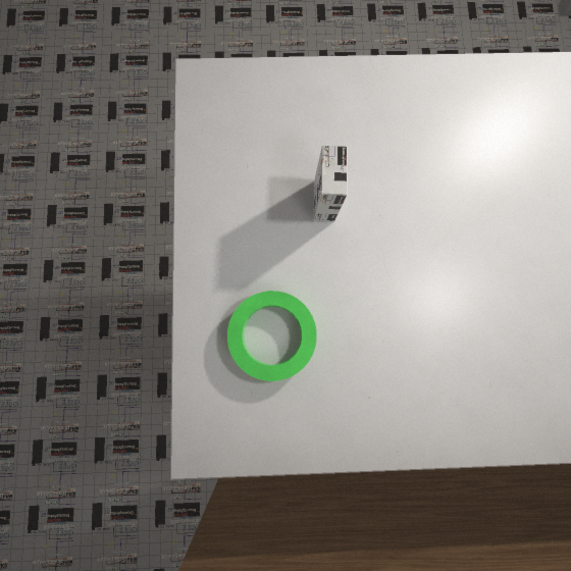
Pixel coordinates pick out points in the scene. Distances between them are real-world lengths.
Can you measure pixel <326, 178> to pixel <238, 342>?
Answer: Around 8.8 in.
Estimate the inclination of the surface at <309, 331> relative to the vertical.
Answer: Around 90°.
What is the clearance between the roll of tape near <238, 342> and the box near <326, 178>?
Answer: Around 4.4 in.
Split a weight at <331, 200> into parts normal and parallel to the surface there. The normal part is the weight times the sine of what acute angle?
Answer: Around 0°.
